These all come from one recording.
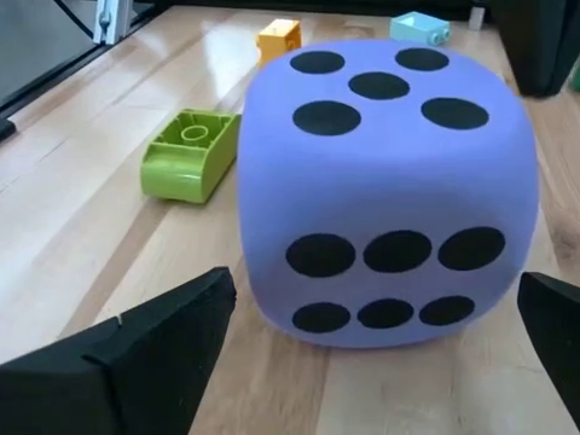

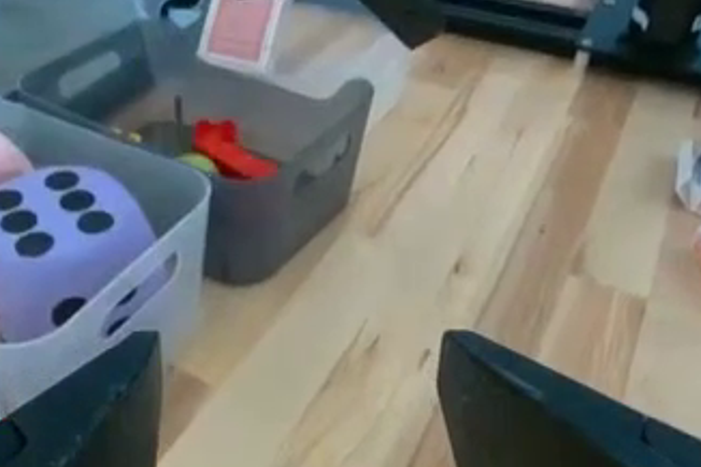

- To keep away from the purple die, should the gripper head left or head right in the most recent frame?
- Right
